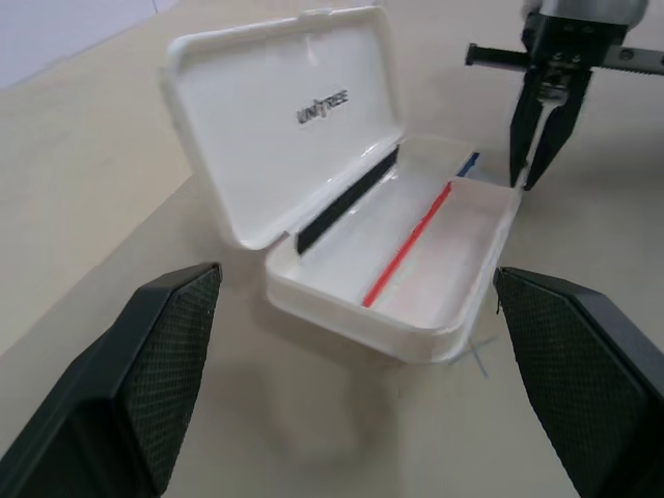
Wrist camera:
(1) Say the depth of point (340, 257).
Solution: About 8.8 in.
(2) Say the depth of point (199, 306).
Solution: About 3.4 in.
(3) Say the depth of point (78, 54).
Solution: About 21.8 in.
(4) Say the depth of point (346, 279).
Solution: About 8.3 in.
(5) Say the depth of point (389, 76).
Solution: About 11.1 in.
(6) Say the depth of point (357, 35).
Solution: About 9.8 in.
(7) What distance is point (367, 294) from the camera at?
Solution: About 8.0 in.
(8) how far apart point (357, 35) and point (367, 294)
Solution: About 6.3 in.
